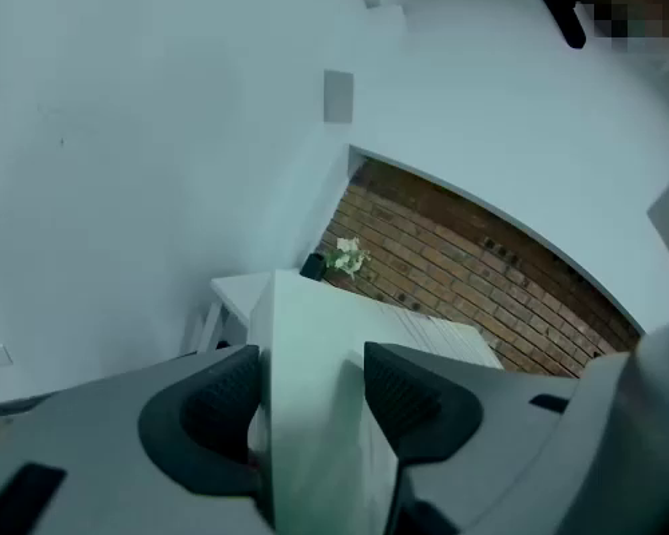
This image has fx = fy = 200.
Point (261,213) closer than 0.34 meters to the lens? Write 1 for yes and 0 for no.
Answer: 0
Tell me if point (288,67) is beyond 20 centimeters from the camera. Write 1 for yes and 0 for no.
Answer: 1
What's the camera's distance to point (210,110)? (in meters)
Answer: 0.422 meters
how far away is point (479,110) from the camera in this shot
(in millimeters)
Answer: 591 millimeters
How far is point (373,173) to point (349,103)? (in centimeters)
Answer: 37.4 centimeters
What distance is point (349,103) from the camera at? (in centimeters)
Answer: 72.2 centimeters
